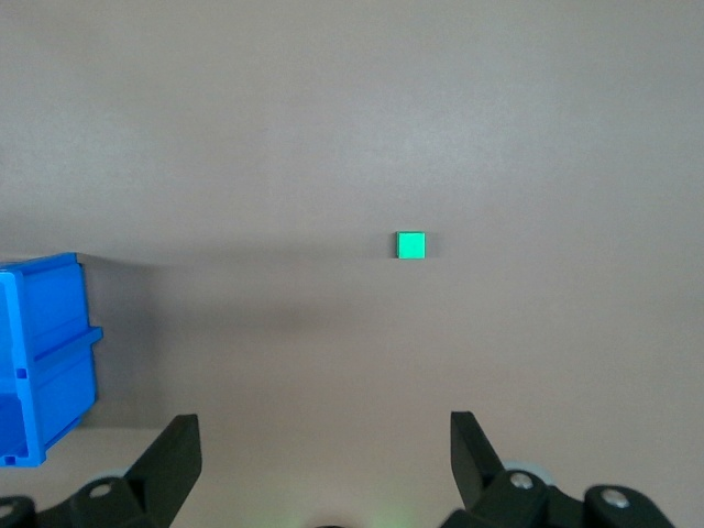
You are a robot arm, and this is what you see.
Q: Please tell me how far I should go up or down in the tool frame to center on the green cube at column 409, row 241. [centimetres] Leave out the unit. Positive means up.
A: 4.4
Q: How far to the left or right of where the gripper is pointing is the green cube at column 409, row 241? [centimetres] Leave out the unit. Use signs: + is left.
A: -8.9
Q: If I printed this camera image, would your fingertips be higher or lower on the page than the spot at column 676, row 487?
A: higher
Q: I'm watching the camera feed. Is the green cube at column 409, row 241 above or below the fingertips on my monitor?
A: above
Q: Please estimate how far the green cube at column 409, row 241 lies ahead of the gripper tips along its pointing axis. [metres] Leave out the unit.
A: 0.422
